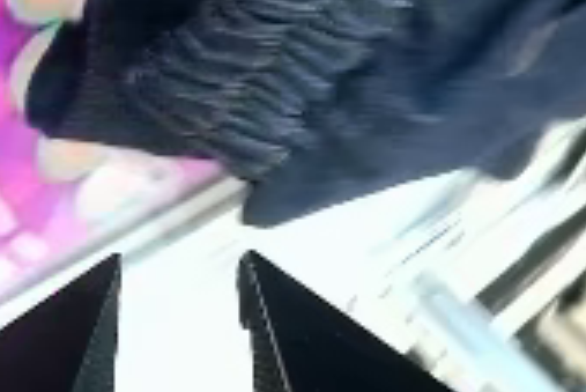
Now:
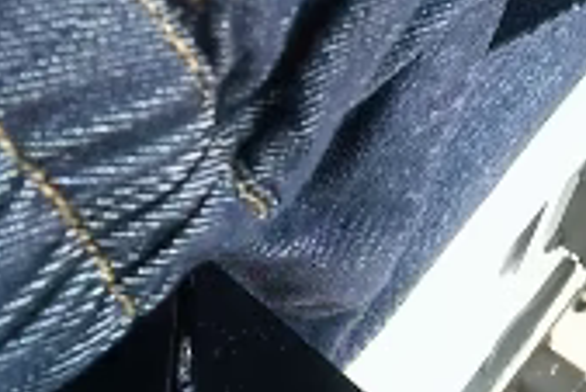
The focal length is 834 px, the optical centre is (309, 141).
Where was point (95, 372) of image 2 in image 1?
on the gripper
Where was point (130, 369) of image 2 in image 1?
on the gripper
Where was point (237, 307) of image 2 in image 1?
on the gripper
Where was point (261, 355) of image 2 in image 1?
on the gripper
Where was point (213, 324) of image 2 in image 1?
on the gripper
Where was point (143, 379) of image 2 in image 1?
on the gripper
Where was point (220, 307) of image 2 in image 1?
on the gripper
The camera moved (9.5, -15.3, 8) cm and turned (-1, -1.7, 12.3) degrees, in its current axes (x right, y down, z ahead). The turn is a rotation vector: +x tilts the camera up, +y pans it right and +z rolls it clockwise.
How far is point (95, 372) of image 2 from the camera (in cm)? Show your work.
Match in image 1: it moves with the camera, so can't triangulate
Depth ≈ 10.7 cm
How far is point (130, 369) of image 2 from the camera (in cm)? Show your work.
Match in image 1: it moves with the camera, so can't triangulate
Depth ≈ 11.0 cm
